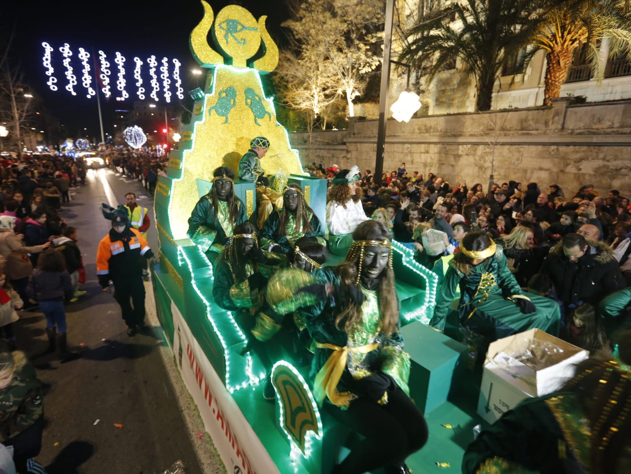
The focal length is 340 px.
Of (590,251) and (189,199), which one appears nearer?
(590,251)

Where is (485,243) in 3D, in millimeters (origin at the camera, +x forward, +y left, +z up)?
(3533, -1736, -66)

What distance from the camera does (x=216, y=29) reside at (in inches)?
203

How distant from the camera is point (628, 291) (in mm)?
3308

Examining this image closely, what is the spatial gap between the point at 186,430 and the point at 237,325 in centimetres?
157

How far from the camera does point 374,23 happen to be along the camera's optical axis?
20.0 metres

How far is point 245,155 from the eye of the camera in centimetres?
509

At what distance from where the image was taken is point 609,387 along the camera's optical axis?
110 cm

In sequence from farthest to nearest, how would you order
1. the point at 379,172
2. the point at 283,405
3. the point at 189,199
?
the point at 379,172 > the point at 189,199 > the point at 283,405

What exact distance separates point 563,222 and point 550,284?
217cm

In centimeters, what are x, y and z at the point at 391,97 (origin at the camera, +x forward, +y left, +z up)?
(2269, -504, 935)

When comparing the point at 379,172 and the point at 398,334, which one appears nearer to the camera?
the point at 398,334

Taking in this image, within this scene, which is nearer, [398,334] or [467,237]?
[398,334]

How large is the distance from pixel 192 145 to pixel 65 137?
70891 millimetres

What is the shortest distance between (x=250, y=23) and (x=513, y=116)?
412 inches

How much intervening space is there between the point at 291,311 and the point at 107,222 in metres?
13.1

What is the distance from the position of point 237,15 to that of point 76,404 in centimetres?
602

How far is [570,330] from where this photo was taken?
4155 mm

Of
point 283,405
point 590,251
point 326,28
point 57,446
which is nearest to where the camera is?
point 283,405

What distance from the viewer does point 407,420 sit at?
83.6 inches

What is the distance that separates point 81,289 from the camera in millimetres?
7151

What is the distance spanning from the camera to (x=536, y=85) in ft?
59.2

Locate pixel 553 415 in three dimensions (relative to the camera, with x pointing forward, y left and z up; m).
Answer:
(1.22, -0.84, -0.63)
